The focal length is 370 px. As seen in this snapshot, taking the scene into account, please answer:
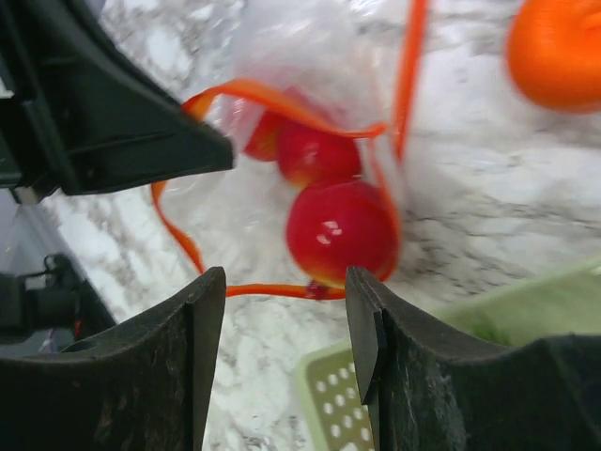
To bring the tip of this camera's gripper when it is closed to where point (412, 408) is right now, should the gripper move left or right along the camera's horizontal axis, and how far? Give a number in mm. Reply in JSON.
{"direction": "right", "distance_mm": 27}

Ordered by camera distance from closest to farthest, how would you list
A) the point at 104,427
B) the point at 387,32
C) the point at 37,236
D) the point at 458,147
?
the point at 104,427
the point at 458,147
the point at 387,32
the point at 37,236

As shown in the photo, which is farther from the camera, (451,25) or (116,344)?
(451,25)

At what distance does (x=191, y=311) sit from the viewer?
100mm

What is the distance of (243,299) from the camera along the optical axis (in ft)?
1.28

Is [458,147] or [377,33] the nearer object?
[458,147]

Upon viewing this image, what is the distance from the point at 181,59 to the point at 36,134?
353mm

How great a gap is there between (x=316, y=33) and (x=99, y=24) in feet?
0.76

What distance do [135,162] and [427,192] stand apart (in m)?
0.21

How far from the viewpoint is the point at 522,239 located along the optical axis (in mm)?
255

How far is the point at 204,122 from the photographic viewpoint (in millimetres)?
198

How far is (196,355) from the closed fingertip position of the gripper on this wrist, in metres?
0.05

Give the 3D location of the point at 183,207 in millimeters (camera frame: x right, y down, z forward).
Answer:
(-144, -24, 449)

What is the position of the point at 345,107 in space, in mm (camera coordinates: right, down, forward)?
(39, -109, 337)

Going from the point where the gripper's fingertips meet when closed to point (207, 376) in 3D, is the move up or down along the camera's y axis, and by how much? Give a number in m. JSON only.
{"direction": "down", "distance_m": 0.029}

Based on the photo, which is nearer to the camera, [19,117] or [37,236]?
[19,117]

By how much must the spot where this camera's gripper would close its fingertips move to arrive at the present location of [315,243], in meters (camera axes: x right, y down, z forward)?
(0.014, -0.008, 0.070)

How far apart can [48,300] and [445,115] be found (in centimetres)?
55.6

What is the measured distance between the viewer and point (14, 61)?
0.15 meters

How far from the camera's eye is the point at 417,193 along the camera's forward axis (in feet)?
0.97

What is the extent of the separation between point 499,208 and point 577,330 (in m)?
0.09

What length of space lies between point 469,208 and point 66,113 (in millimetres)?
259

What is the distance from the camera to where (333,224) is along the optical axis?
0.22 m

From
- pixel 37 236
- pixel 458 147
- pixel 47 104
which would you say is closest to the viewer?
pixel 47 104

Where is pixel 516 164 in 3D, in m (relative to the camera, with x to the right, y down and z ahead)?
(0.151, -0.044, 0.260)

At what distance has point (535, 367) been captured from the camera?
0.04 metres

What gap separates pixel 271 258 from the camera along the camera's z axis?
14.64 inches
